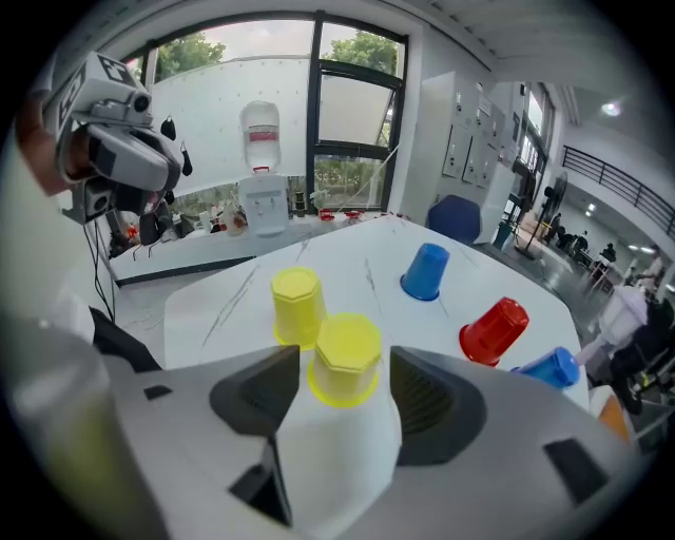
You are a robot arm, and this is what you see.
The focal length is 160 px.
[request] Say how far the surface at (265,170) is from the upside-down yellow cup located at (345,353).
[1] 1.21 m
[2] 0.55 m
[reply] [1]
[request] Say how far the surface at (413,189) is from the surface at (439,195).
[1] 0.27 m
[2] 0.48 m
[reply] [1]
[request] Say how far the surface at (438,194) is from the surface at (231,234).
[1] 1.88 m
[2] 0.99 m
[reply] [1]
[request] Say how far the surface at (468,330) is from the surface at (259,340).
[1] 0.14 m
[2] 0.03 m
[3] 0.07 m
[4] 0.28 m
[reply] [4]
